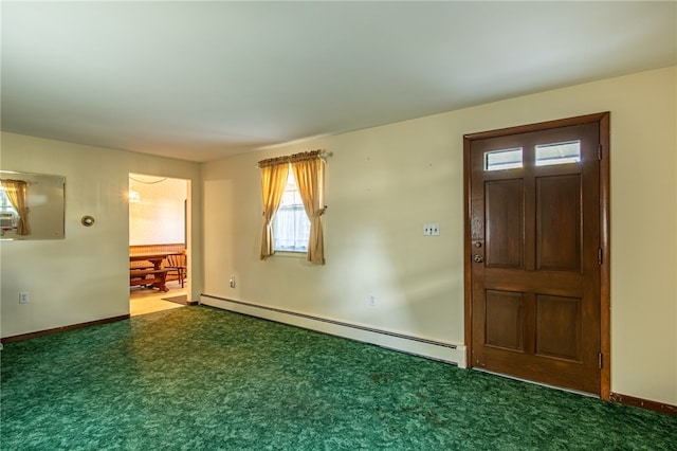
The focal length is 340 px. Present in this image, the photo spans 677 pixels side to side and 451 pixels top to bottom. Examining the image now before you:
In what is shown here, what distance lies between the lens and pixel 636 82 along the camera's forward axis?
2461 millimetres

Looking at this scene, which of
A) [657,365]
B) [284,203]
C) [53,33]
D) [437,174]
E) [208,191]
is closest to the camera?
[53,33]

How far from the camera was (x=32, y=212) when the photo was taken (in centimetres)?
407

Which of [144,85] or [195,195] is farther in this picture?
[195,195]

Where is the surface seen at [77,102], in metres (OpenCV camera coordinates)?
(-2.27, -1.07, 2.95)

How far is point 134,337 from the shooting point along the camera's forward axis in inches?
157

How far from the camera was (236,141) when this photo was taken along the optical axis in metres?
4.36

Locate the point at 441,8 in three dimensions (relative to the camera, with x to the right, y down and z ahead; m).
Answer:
(0.53, -1.10, 1.73)

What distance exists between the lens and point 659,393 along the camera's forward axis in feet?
7.75

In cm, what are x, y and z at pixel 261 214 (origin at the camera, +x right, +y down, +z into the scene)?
(-110, -16, 487)

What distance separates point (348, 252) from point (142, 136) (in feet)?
9.28

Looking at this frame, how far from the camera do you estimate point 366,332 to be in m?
3.75

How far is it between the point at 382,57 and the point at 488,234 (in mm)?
1786

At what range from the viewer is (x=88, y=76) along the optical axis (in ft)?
8.04

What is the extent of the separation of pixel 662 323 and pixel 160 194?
891cm

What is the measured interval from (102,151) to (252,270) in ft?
8.57

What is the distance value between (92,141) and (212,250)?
2222 millimetres

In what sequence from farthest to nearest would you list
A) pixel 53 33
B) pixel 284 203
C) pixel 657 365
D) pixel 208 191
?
pixel 208 191 > pixel 284 203 > pixel 657 365 > pixel 53 33

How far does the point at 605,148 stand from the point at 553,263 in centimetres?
94

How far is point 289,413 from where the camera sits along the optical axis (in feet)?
7.65

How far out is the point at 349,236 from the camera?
3947 mm

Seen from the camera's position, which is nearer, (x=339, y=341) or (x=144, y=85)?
(x=144, y=85)

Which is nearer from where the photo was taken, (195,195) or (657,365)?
(657,365)
